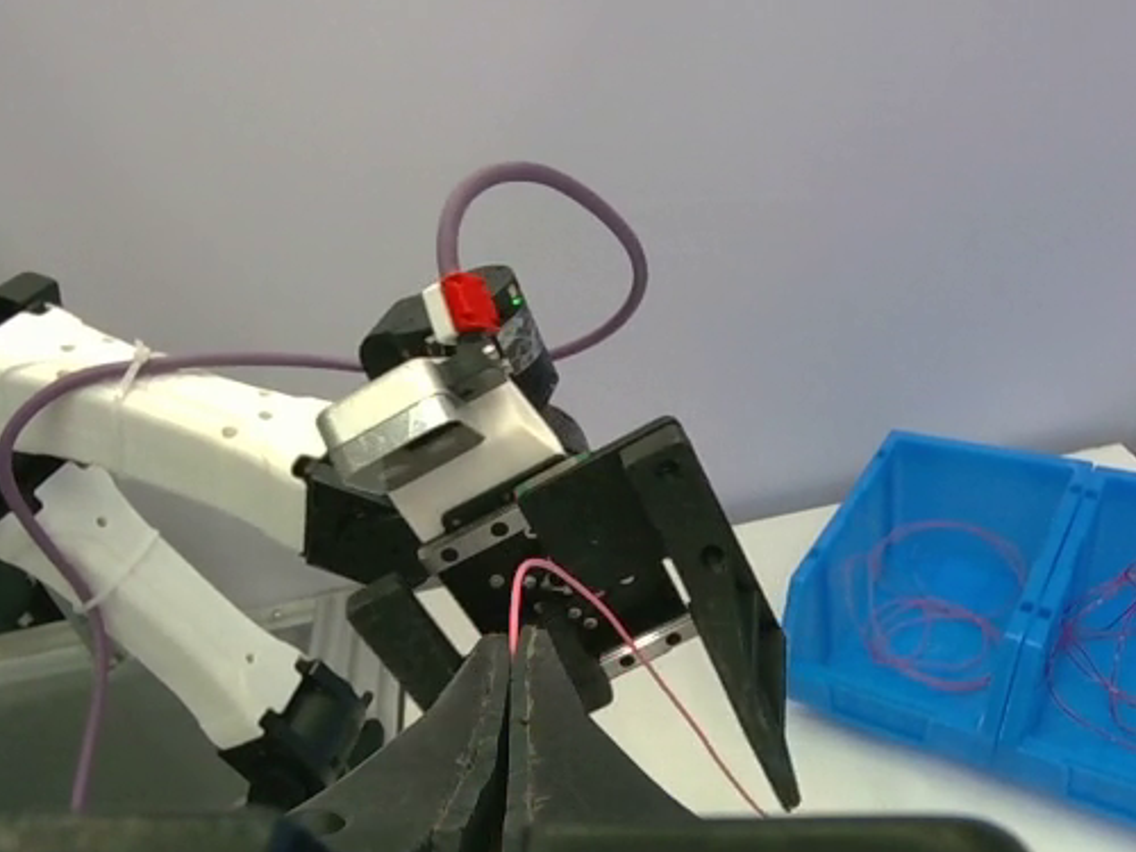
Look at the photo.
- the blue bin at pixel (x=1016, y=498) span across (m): 0.151
